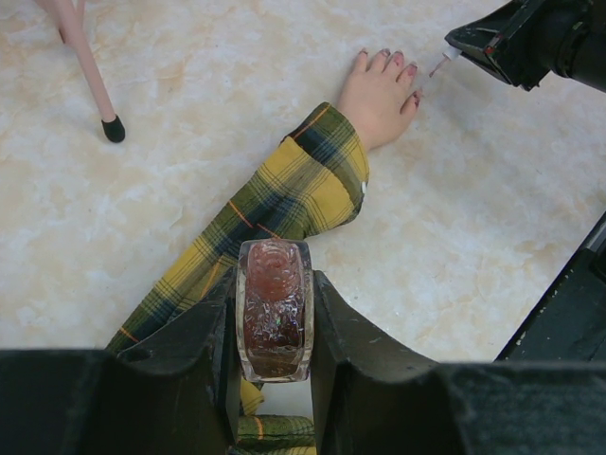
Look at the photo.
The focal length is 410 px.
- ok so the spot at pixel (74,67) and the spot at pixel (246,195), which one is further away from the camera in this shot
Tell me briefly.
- The spot at pixel (74,67) is the more distant one.
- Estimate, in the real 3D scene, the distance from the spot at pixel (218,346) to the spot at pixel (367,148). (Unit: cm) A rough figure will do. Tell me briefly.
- That's roughly 38 centimetres.
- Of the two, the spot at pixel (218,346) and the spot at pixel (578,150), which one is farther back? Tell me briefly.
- The spot at pixel (578,150) is further away.
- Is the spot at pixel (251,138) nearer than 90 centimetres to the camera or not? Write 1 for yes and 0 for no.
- 1
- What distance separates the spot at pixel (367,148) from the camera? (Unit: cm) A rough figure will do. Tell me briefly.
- 44 centimetres.
